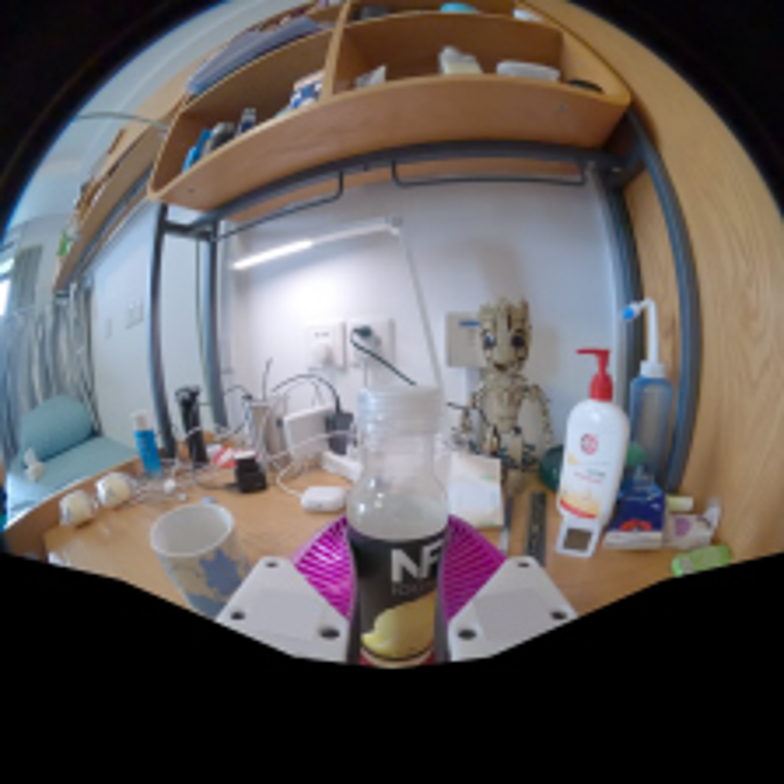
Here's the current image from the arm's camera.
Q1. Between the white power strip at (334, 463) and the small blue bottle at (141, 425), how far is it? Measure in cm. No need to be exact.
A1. approximately 36 centimetres

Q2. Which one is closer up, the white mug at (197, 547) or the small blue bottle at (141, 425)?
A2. the white mug

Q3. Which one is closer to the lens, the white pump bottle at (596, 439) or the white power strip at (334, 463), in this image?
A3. the white pump bottle

